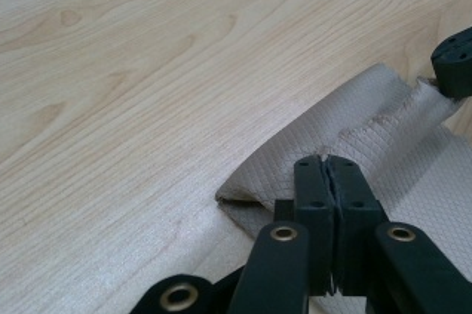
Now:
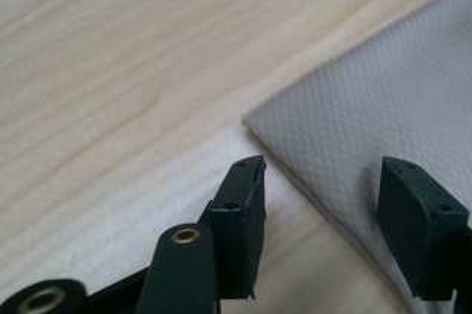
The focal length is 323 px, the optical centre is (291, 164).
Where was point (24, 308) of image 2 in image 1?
on the gripper
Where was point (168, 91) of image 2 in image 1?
[187, 223]
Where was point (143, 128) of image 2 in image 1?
[167, 267]
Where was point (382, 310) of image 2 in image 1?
out of view
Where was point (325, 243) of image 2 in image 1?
out of view
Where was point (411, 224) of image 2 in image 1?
on the gripper
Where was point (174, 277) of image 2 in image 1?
on the gripper
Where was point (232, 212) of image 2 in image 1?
on the gripper
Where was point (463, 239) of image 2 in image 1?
on the gripper
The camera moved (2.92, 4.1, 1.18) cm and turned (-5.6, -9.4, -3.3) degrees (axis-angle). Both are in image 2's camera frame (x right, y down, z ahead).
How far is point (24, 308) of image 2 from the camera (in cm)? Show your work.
Match in image 1: it moves with the camera, so can't triangulate
Depth ≈ 5.3 cm
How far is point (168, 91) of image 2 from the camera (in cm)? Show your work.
Match in image 1: (187, 223)
Lens distortion: small
Without the rotation = (187, 223) rotated by (5.6, 9.4, 3.3) degrees = (242, 185)
Parallax in y = 185 − 91 = 94 px
Pixels from centre = 185 − 164 = 21 px
Depth = (focal length × move down − pixels from centre × move ahead) ÷ parallax = (323 × 4.1 − 21 × 1.18) ÷ 94 = (1324.3 − 24.78) ÷ 94 = 1299.52 ÷ 94 = 13.8 cm
